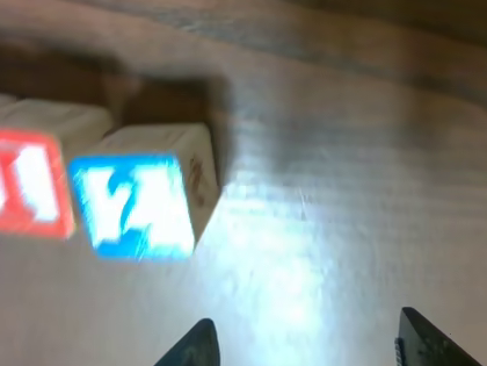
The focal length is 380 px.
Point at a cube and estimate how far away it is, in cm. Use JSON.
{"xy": [12, 140], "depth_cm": 9.4}
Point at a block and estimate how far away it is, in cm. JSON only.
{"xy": [143, 178], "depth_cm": 9.7}
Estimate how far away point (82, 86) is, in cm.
11.7
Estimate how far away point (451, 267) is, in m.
0.140
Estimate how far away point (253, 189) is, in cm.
13.0
